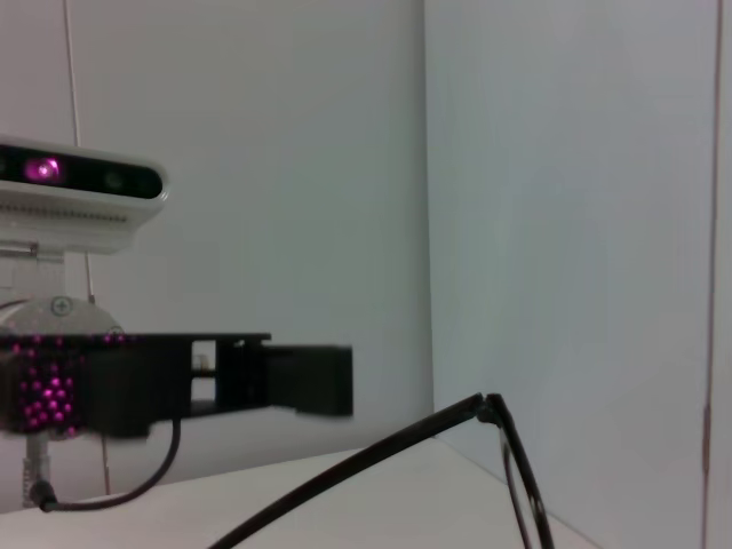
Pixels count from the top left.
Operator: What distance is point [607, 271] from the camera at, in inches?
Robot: 22.0 in, roughly.
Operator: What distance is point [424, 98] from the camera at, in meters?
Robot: The depth is 0.797 m.
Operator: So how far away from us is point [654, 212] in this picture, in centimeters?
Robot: Point [654, 212] sits about 50.8 cm away.
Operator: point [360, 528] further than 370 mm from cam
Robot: Yep
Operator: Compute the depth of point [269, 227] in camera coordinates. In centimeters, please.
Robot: Depth: 73.4 cm.
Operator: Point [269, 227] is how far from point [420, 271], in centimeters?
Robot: The distance is about 19.3 cm.
